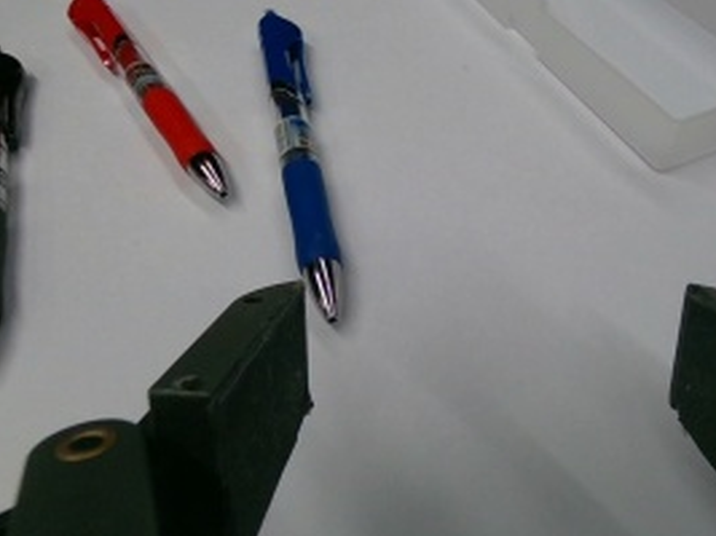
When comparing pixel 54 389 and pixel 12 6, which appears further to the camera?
pixel 12 6

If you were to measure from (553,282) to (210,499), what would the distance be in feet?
0.35

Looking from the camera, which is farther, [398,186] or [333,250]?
[398,186]

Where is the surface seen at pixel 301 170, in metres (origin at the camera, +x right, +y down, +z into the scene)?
(-0.016, -0.028, 0.173)

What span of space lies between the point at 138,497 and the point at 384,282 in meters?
0.10

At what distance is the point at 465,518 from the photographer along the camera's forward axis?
11.8 centimetres

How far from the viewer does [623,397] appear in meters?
0.13

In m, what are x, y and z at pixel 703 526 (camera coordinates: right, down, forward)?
(0.070, 0.053, 0.109)

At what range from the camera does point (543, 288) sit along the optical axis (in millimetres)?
149

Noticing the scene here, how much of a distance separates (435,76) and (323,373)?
122 mm

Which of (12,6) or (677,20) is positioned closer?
(677,20)

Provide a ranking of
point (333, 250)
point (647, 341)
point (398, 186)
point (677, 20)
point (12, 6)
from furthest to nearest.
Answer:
1. point (12, 6)
2. point (677, 20)
3. point (398, 186)
4. point (333, 250)
5. point (647, 341)

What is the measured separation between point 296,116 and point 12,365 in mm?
104

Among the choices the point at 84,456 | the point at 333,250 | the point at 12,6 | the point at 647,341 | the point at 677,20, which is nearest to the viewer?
the point at 84,456

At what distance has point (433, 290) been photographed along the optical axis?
15.3cm

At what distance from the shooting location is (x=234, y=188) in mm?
187

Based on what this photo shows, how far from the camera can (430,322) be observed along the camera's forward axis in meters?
0.15

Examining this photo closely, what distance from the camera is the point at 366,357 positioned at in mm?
144

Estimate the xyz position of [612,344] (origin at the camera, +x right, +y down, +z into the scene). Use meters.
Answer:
(0.063, 0.019, 0.137)

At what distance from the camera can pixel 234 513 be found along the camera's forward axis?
7.2 cm

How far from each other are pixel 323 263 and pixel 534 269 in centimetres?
5.7

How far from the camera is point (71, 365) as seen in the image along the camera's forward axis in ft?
0.51

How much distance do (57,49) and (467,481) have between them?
0.23 m
